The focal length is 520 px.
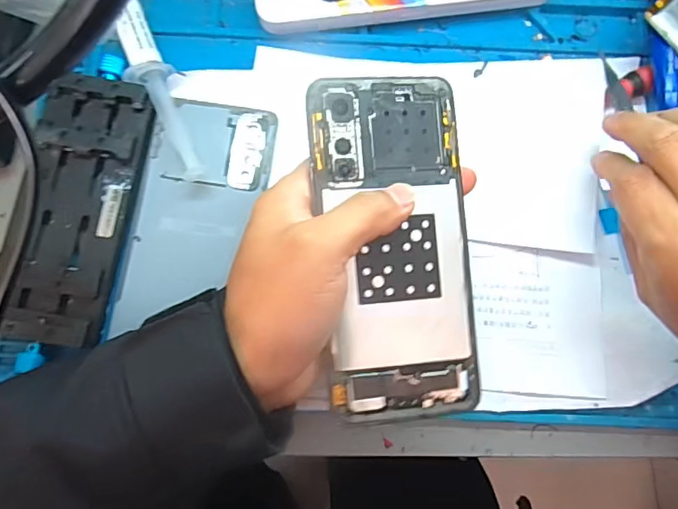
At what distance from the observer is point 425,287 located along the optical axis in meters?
0.25

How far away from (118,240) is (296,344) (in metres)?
0.14

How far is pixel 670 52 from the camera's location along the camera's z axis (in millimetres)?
305

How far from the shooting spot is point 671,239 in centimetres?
23.1

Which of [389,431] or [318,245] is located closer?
[318,245]

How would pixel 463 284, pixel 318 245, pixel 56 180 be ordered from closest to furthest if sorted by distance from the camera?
pixel 318 245, pixel 463 284, pixel 56 180

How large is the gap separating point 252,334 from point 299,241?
1.68 inches

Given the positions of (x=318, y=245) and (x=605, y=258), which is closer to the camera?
(x=318, y=245)

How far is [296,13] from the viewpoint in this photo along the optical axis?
0.31 m

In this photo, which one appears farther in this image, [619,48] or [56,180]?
[619,48]

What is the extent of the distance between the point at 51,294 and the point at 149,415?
108 millimetres

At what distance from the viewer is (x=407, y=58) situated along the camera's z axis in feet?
1.09

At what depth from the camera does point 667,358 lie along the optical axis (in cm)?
29.9

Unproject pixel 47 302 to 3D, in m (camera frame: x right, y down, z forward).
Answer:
(-0.157, 0.026, 0.273)

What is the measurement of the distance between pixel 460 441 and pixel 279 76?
23.7cm

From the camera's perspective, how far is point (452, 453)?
0.29m

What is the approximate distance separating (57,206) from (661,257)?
306mm

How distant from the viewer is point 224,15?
13.00 inches

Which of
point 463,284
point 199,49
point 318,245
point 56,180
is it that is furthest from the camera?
point 199,49

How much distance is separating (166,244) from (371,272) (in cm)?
13.0

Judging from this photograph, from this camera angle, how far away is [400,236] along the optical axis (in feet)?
0.81

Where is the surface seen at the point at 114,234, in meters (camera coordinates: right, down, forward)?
(-0.126, -0.011, 0.286)

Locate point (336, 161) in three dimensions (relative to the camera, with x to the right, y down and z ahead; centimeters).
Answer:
(-0.2, -4.4, 24.3)
